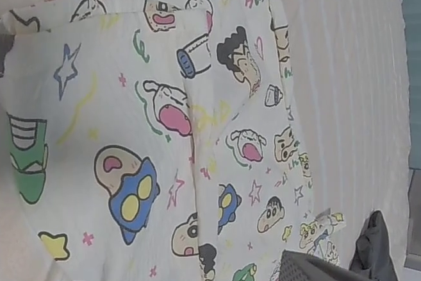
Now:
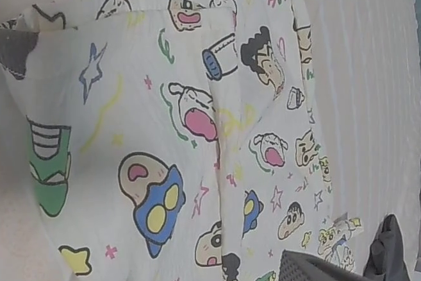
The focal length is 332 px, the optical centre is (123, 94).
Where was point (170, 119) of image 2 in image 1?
[145, 115]
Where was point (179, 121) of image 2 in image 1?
[154, 117]
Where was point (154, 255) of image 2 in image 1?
[128, 242]
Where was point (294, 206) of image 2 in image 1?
[273, 201]
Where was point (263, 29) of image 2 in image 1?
[240, 29]
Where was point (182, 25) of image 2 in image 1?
[157, 26]
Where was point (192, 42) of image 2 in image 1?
[167, 41]
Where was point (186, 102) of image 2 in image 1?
[160, 99]
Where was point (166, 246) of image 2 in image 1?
[140, 234]
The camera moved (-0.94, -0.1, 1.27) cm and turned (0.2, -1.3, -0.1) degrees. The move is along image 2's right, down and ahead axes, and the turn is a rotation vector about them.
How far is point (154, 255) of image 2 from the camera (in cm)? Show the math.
In image 1: (128, 242)
Lens distortion: too large to triangulate
Depth ≈ 17.0 cm
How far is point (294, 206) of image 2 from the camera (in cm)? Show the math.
In image 1: (273, 201)
Lens distortion: too large to triangulate
Depth ≈ 32.1 cm
